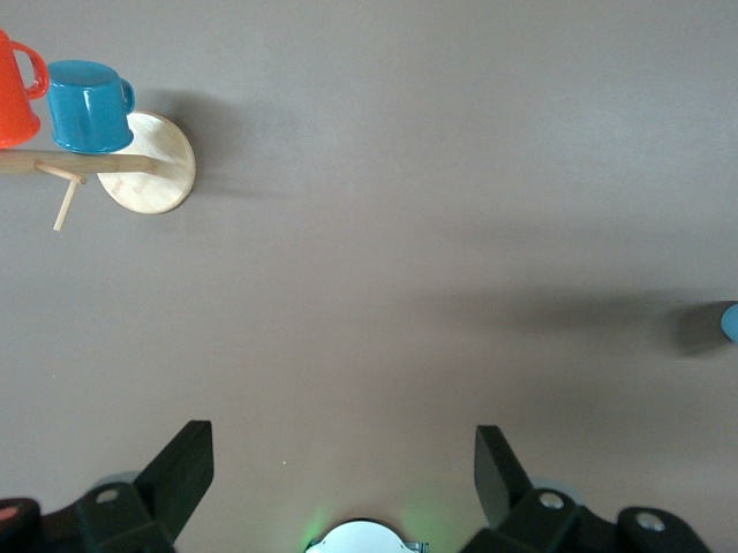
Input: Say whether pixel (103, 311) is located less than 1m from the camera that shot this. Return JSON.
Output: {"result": true}
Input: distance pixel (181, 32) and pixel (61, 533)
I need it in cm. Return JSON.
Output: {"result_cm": 60.8}
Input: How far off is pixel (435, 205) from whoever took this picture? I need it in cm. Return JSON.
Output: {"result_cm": 59.7}
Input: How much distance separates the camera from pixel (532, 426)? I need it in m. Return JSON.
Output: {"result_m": 0.672}
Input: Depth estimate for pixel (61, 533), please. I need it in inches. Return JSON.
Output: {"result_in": 4.0}
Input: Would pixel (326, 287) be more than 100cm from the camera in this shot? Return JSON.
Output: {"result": false}
